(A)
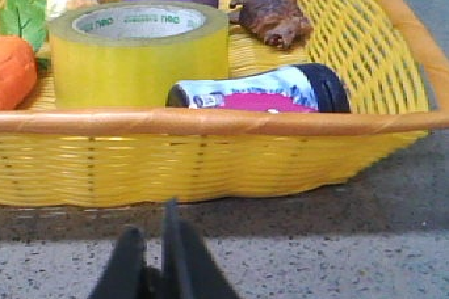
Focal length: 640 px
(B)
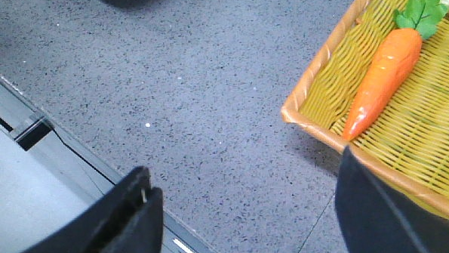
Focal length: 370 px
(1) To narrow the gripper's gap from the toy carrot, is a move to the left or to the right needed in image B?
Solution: right
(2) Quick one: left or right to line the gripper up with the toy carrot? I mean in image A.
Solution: left
